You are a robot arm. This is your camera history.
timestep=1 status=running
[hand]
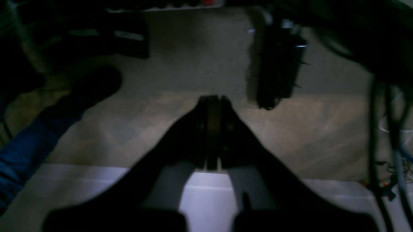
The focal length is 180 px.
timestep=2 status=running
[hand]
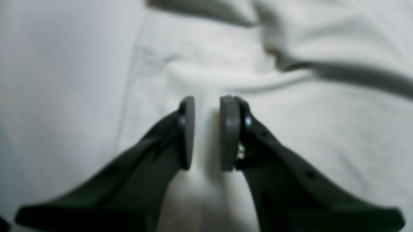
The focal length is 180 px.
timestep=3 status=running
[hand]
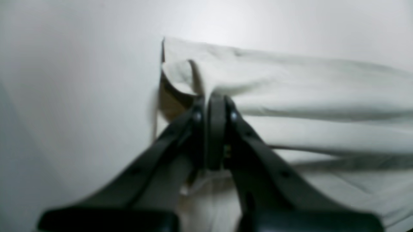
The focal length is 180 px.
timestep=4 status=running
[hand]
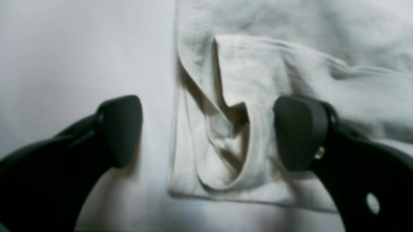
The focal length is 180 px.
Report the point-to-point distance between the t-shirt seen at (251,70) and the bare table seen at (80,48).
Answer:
112 millimetres
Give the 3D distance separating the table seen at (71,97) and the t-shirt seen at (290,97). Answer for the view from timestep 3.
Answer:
211 millimetres
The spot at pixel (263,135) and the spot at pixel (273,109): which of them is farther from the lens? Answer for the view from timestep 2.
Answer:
the spot at pixel (273,109)
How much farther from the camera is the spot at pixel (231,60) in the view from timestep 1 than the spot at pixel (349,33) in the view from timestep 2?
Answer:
492 millimetres
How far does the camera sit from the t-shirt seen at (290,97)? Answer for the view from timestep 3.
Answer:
177 millimetres
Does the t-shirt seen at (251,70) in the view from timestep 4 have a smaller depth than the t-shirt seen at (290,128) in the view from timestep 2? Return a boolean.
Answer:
true
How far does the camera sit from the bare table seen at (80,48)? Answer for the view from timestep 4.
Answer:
115 millimetres
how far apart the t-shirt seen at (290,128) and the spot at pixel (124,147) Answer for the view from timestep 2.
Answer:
142 millimetres
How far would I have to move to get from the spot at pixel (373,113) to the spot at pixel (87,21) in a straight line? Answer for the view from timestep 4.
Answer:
179 millimetres
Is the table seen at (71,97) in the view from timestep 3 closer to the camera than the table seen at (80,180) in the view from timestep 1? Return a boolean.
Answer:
true
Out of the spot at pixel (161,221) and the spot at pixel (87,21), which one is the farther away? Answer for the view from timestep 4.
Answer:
the spot at pixel (161,221)
